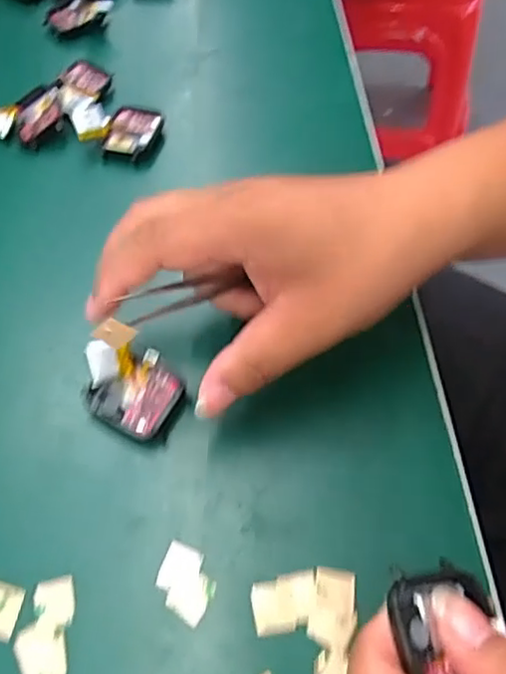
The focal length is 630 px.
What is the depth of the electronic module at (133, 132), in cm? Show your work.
Edges: (104, 136), (163, 136)
Real size ≈ 3.9 cm
Size in pixels = 163 − 104 = 59 px
Distance from the camera = focal length × real size ÷ size in pixels = 630 × 3.9 ÷ 59 = 41.6 cm
